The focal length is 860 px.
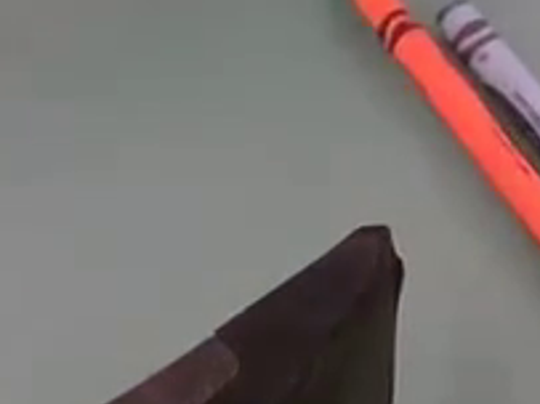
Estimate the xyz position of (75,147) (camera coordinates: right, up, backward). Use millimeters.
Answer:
(-40, 12, -198)

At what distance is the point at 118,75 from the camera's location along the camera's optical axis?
0.207 metres

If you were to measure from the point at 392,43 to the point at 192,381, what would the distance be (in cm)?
12.9

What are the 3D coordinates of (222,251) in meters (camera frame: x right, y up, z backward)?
(-0.009, -0.010, -0.182)

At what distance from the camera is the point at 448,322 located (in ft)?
0.553

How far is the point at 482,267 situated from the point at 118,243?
0.074m

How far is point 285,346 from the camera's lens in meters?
0.076

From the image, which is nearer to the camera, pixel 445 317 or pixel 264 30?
pixel 445 317

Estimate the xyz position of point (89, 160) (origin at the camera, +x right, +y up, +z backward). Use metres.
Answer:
(-0.037, 0.009, -0.196)

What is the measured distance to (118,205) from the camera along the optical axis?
189mm

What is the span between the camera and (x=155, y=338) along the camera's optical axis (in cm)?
17.3

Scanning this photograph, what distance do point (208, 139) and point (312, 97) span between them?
0.025 m

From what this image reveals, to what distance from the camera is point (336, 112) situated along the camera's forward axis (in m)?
0.196

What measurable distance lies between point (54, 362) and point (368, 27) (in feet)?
0.325

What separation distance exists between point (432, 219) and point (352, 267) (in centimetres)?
9.0

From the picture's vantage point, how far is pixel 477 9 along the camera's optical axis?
19.4 cm

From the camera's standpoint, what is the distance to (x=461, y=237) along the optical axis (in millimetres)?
177

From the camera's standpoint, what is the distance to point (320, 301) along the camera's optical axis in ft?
0.279

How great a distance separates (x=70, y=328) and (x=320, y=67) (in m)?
0.077

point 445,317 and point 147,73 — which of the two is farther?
point 147,73
